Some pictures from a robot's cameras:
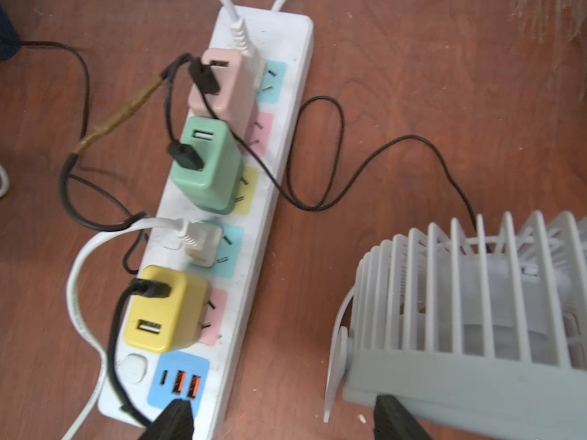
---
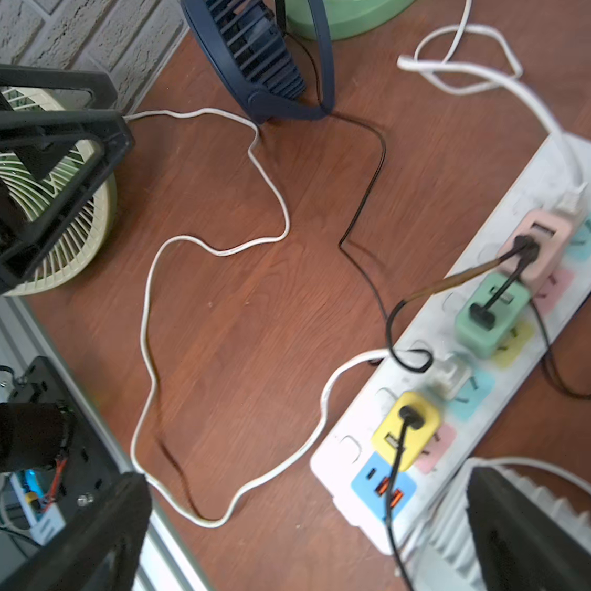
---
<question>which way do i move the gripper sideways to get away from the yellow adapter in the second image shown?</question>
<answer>left</answer>
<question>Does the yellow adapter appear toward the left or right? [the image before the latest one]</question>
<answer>left</answer>
